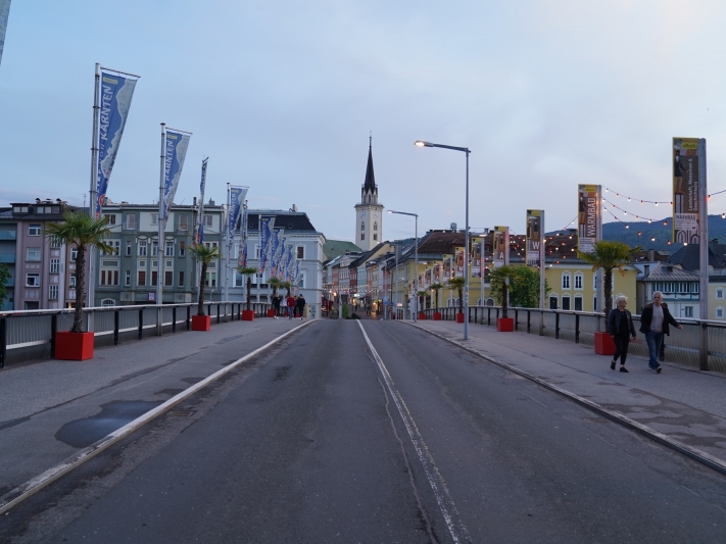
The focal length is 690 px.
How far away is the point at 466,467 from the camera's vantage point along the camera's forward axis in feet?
22.8

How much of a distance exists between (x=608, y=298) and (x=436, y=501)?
17736mm

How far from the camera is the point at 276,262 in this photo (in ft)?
182

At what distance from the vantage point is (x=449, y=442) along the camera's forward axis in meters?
8.10

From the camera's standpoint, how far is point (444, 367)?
16.6m

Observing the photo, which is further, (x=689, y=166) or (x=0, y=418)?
(x=689, y=166)

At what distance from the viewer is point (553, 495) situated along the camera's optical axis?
6089 mm

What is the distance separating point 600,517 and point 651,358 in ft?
35.2

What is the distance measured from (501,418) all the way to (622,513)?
4115 mm

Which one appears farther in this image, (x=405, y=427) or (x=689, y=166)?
(x=689, y=166)

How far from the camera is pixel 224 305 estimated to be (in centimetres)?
3754

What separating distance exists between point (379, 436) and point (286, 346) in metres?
14.2

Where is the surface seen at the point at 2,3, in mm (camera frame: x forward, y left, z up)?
(14196, 7485, 5576)

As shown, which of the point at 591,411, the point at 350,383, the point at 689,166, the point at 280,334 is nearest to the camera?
the point at 591,411

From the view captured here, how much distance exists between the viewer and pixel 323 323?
46.0 meters

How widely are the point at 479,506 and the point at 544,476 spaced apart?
1.31 metres

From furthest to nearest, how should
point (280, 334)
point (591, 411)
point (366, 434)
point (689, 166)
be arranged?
point (280, 334), point (689, 166), point (591, 411), point (366, 434)

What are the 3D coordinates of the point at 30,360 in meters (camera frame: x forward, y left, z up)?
(14.95, 7.27, -1.94)

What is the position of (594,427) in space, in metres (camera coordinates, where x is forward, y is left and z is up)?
(9.34, -3.11, -2.08)

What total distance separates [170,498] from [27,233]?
267 ft

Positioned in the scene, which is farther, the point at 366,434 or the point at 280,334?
the point at 280,334

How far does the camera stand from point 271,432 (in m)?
8.49

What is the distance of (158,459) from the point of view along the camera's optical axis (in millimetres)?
7084
